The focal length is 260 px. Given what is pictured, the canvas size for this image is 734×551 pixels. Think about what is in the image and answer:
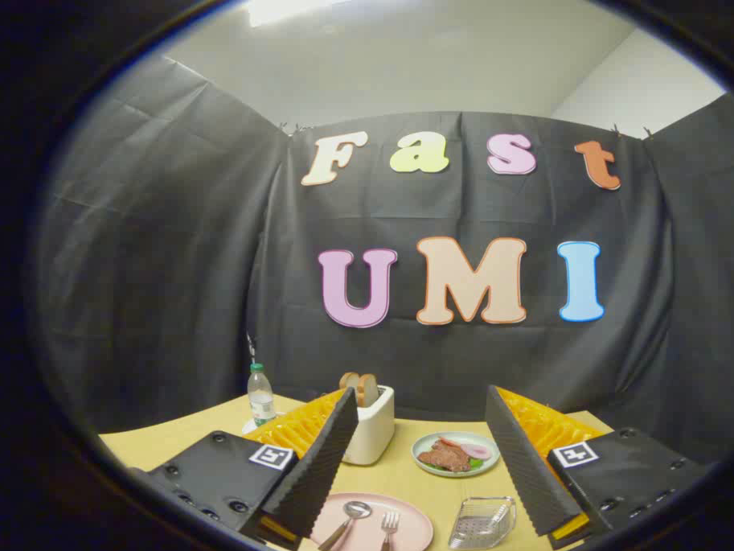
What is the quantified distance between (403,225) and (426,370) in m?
0.562

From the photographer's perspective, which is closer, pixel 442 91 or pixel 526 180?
pixel 526 180

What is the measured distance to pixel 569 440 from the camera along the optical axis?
5.8 centimetres

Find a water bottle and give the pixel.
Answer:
[260, 396]

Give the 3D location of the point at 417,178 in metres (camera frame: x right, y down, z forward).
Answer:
(0.172, -0.421, 0.915)

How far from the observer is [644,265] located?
1.638 ft

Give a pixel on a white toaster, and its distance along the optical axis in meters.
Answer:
(372, 425), 0.448 meters

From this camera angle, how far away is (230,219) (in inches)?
42.45

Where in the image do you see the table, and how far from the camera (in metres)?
[406,478], 0.376 metres

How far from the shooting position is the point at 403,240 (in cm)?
88.5

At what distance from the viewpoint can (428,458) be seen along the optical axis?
1.378ft

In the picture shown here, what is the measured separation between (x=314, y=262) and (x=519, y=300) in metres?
0.743

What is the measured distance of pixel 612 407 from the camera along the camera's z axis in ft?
1.525

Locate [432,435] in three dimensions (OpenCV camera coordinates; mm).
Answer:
(137, 451, 519)

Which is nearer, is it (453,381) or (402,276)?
(453,381)

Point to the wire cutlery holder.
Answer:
(481, 523)

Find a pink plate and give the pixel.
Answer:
(406,528)

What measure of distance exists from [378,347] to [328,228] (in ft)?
1.802

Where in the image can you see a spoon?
(353, 513)

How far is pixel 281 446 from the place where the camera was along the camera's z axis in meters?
0.078

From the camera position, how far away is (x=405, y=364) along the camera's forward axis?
2.619 ft

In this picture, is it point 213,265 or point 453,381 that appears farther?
point 213,265

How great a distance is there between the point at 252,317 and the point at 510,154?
4.235 ft
